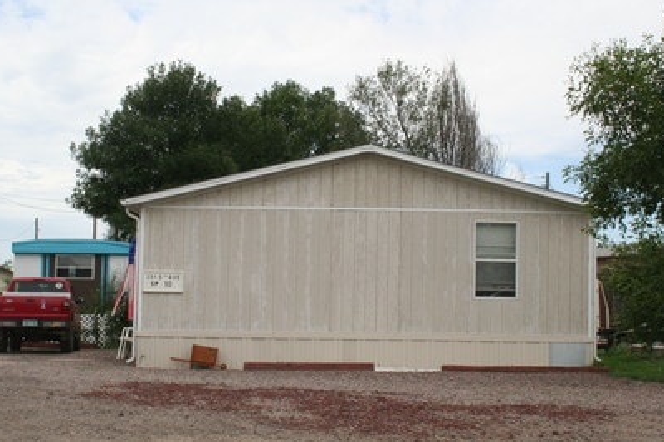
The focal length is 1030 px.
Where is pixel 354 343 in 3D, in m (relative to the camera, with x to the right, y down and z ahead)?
(0.40, 2.16, 18.16)

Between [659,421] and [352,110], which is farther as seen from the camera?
[352,110]

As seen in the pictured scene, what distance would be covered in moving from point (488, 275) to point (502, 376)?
6.76 feet

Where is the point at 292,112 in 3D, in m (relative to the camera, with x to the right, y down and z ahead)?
(-1.69, -4.68, 44.44)

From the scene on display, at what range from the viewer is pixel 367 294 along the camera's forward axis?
18.3 m

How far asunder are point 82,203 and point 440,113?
44.5ft

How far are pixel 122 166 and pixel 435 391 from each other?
23.2m

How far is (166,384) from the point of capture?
14206mm

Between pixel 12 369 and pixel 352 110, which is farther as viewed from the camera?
pixel 352 110

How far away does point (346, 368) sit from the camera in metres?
18.0

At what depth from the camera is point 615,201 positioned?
16.6 metres

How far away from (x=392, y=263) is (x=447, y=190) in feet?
5.39

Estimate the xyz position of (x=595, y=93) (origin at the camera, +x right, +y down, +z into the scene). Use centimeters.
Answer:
(408, -197, 1621)

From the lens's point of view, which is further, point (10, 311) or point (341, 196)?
point (10, 311)

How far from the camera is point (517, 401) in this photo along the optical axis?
1287cm

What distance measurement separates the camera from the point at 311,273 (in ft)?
59.8

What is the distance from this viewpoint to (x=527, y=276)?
18386mm

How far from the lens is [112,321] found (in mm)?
25684

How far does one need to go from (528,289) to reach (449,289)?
141 centimetres

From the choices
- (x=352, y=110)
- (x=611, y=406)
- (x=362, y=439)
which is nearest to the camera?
(x=362, y=439)

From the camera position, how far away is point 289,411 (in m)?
11.4

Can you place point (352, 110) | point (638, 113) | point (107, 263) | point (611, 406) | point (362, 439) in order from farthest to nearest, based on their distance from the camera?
point (352, 110), point (107, 263), point (638, 113), point (611, 406), point (362, 439)

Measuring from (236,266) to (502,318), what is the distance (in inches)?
189
